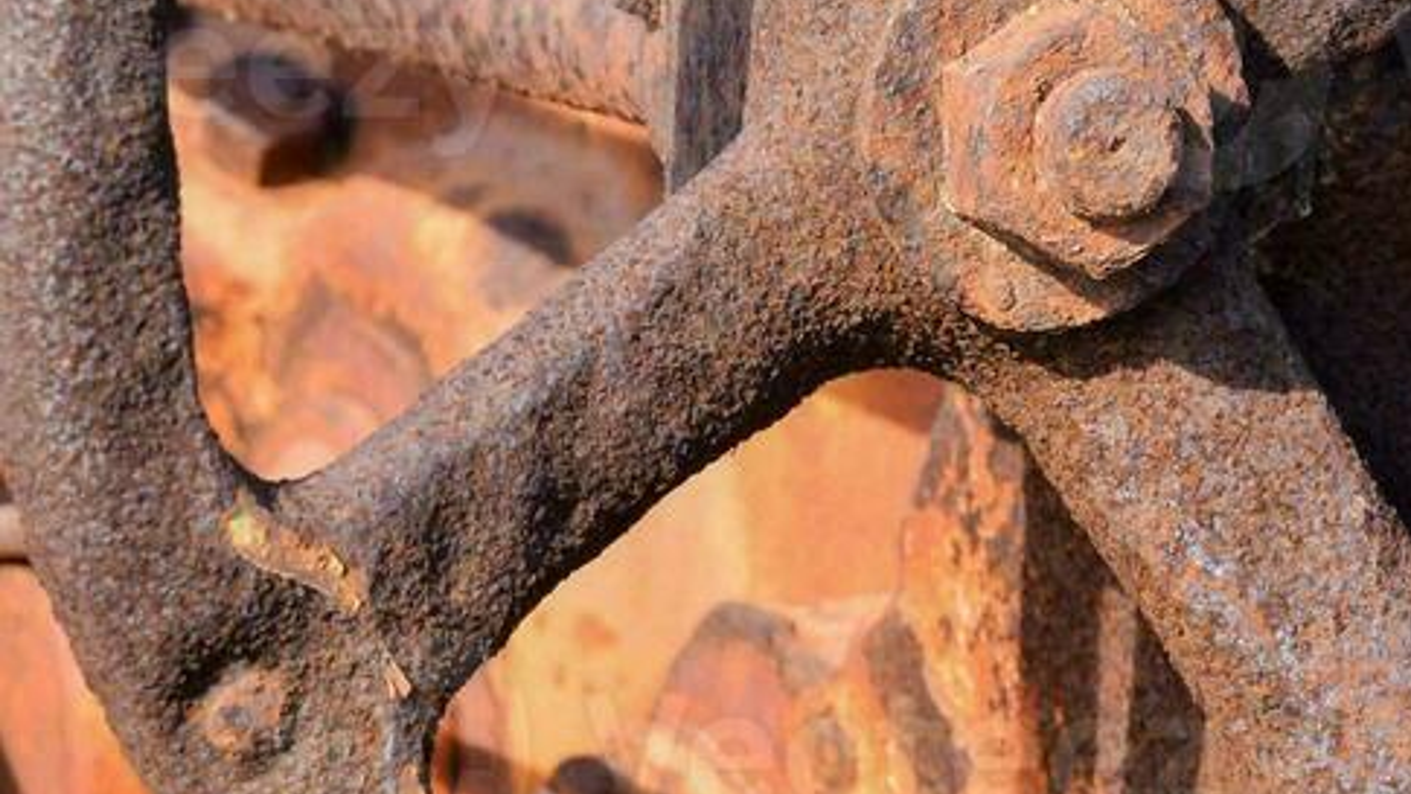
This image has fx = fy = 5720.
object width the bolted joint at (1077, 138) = 0.037 meters.
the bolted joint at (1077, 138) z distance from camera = 0.741 meters.
